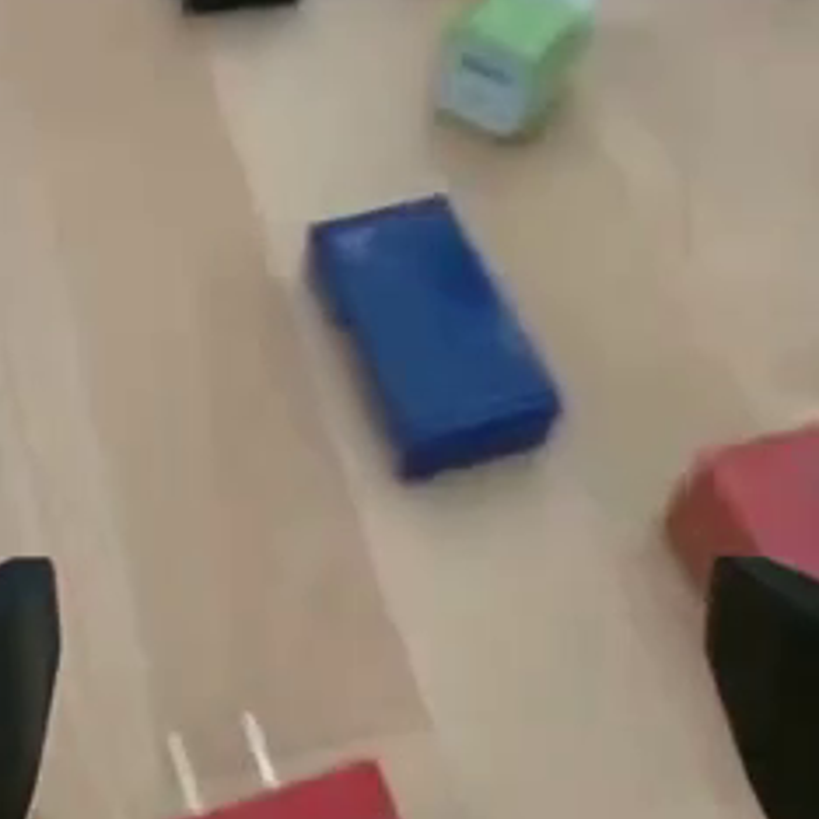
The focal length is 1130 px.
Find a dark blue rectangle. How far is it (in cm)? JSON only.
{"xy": [463, 397], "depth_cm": 22.3}
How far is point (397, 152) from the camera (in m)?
0.29
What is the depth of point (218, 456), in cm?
23.3
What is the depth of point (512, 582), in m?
0.22
